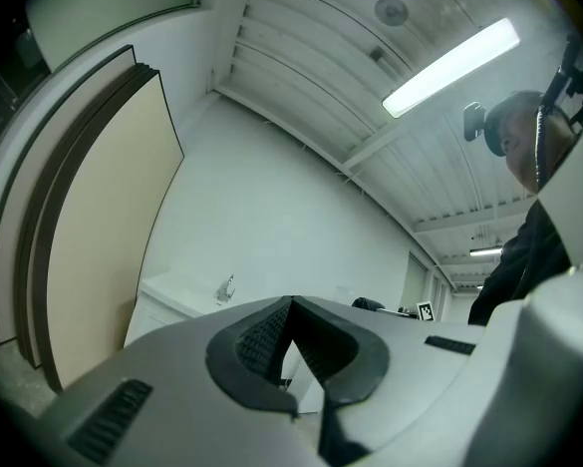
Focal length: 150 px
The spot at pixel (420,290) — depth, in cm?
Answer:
303 centimetres
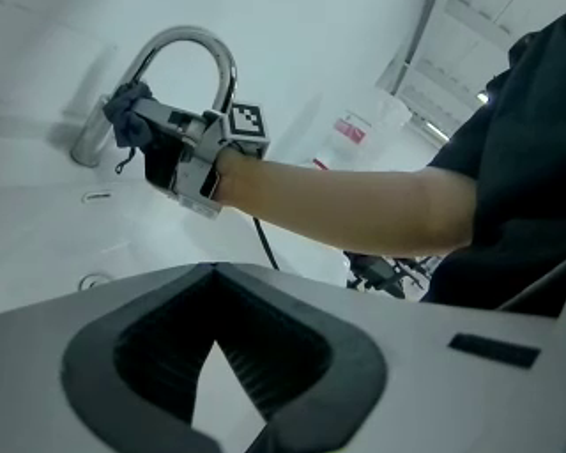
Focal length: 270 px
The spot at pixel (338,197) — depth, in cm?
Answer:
34 centimetres
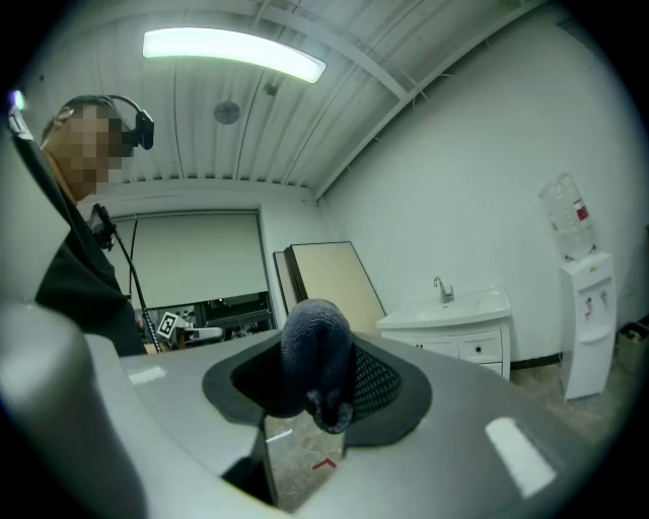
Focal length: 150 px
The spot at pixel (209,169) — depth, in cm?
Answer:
162 centimetres
